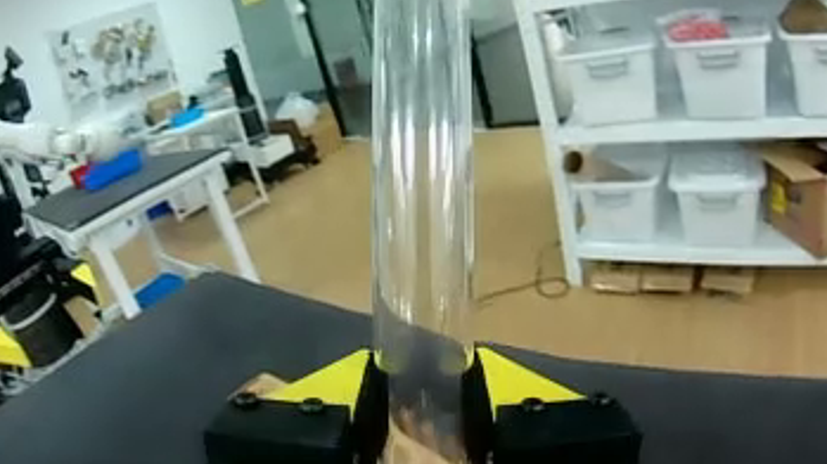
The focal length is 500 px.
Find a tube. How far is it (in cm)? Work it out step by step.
Location: (422, 117)
Opposite edges: (375, 301), (470, 301)
Size in the image = 470 - 375 = 95 px
Physical size ≈ 1.9 cm
Depth = focal length × physical size / size in the image = 500 × 1.9 / 95 = 10.0 cm
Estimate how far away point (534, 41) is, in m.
1.444
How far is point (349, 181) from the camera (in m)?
3.363
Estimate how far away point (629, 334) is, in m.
1.398
